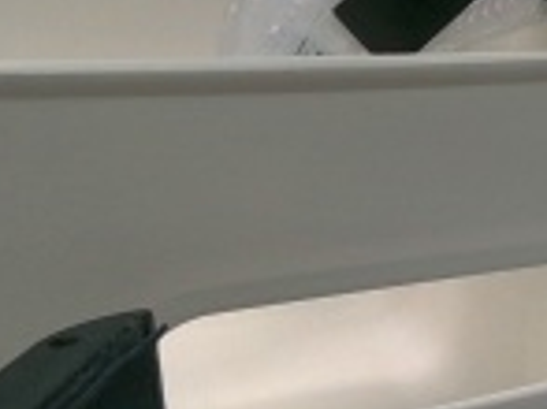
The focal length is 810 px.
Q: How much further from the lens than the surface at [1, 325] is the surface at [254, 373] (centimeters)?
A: 20.0cm
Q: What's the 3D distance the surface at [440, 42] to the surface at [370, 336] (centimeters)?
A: 15.4cm
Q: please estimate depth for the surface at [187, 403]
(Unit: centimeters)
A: 30.5cm
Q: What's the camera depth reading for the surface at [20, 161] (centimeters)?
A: 11.4cm
